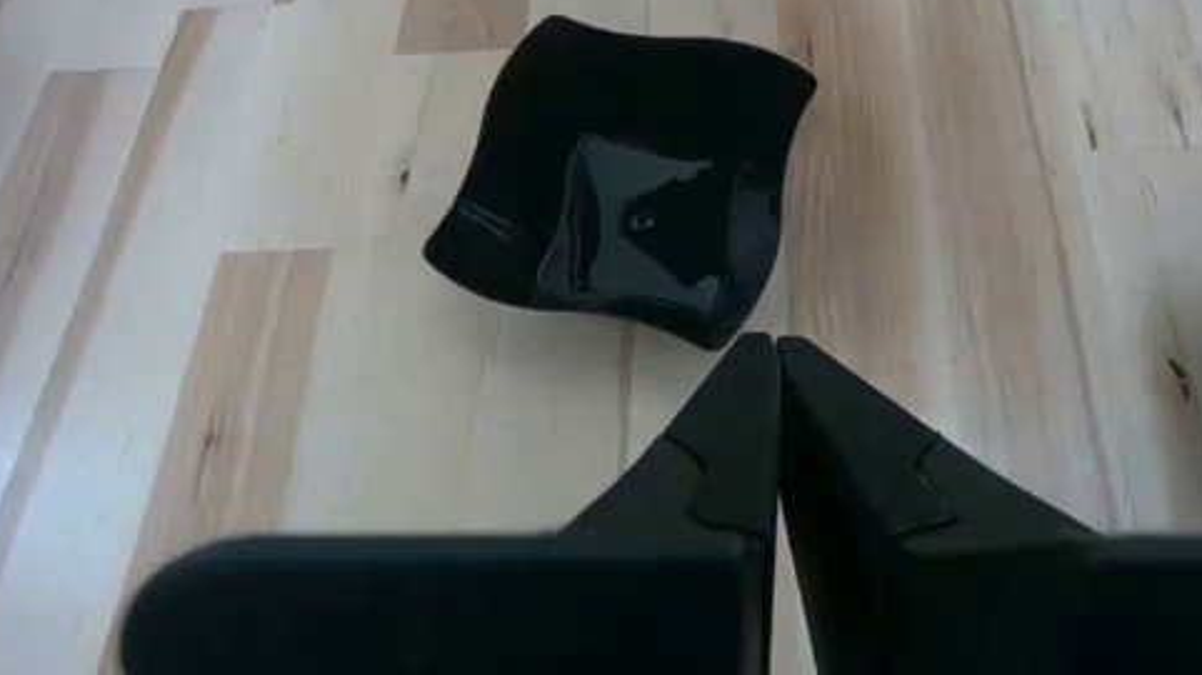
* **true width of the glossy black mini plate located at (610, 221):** 3.6 inches
